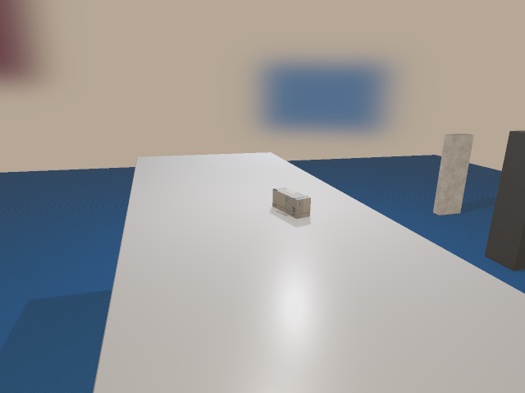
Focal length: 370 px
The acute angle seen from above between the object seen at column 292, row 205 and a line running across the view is 60 deg.
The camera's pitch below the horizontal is 16 deg.
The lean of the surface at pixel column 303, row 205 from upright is 0 deg.
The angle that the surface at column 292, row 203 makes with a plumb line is 1 deg.
